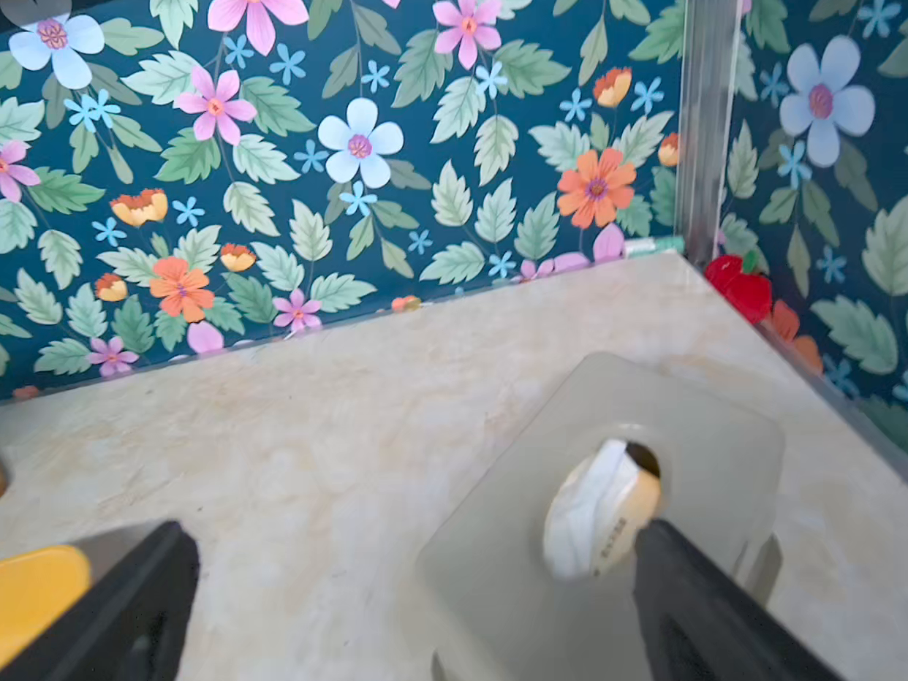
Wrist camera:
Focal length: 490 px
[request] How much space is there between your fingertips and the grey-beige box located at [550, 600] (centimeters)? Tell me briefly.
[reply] Approximately 15.3 cm.
